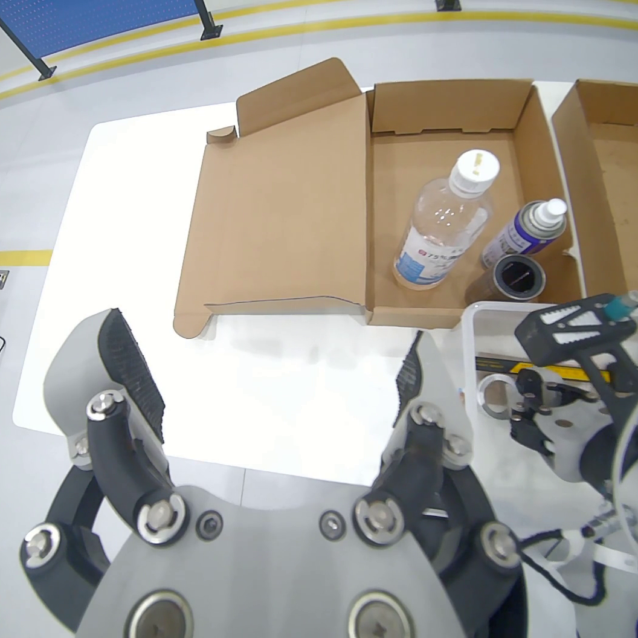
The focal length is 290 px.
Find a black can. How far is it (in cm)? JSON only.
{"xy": [519, 279], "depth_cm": 29.5}
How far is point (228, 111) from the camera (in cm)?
50.6
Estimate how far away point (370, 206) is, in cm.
37.5
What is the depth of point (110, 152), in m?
0.544
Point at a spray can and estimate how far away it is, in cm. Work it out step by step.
Pixel: (525, 234)
Opposite edges: (486, 267), (564, 202)
Apparent size = √((564 − 486)² + (267 − 202)²) = 102 px
True size ≈ 10.5 cm
Distance from the camera = focal length × true size ÷ apparent size = 290 × 10.5 ÷ 102 = 29.9 cm
